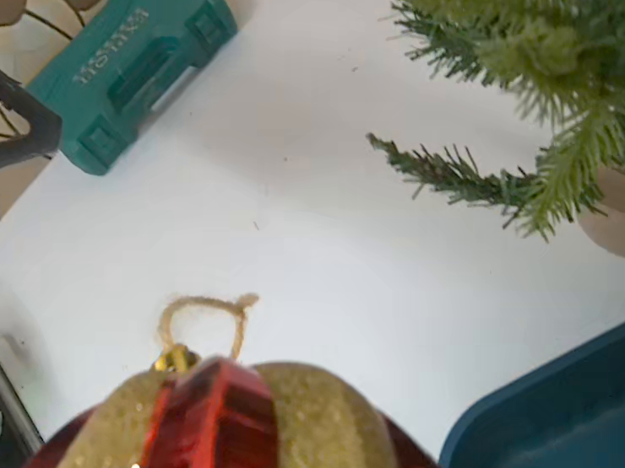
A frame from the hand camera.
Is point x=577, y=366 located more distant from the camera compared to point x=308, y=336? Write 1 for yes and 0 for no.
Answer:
0
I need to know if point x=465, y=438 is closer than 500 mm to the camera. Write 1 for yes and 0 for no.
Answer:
1
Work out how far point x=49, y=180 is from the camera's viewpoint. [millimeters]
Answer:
651 mm
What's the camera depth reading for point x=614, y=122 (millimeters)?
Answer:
196 mm
